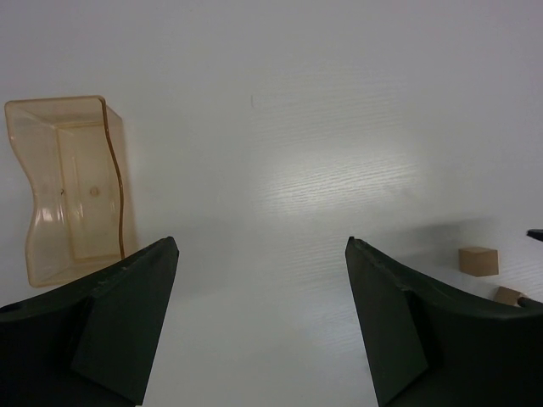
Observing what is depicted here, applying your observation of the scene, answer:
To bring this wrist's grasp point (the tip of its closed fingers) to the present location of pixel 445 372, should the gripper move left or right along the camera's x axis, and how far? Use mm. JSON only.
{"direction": "right", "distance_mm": 41}

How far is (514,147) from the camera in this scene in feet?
1.38

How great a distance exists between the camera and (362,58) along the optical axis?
384 mm

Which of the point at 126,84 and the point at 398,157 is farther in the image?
the point at 398,157

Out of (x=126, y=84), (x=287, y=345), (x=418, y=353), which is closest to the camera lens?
(x=418, y=353)

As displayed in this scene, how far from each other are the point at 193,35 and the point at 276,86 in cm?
10.3

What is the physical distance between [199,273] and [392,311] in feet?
0.96

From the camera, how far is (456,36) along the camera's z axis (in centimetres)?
40.2

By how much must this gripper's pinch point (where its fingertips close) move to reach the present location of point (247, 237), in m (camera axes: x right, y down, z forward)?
(-0.024, 0.019, 0.219)

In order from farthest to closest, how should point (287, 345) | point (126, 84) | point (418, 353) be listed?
point (287, 345), point (126, 84), point (418, 353)

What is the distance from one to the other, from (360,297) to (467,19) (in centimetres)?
43.2

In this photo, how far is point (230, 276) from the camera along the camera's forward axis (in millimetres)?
367

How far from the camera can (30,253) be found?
0.28m

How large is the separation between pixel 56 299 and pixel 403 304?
0.287 ft

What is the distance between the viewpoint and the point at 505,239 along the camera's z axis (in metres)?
0.42

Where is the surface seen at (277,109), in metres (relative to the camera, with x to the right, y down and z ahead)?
(0.002, -0.105, 0.370)

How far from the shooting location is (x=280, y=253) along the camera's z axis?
0.38m

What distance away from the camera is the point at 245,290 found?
37.0 cm

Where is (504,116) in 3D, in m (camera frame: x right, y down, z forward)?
(0.291, -0.111, 0.416)

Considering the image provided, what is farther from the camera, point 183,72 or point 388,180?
point 388,180

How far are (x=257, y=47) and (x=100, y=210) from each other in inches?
9.53

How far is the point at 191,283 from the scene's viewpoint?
360mm

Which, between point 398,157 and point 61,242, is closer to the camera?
point 61,242

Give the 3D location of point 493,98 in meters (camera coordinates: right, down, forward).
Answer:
(0.274, -0.132, 0.413)

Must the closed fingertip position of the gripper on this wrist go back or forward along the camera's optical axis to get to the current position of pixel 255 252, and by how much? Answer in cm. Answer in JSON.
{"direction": "forward", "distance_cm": 22.1}

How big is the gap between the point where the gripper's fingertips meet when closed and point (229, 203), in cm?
22.0

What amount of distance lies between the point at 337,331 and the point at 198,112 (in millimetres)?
294
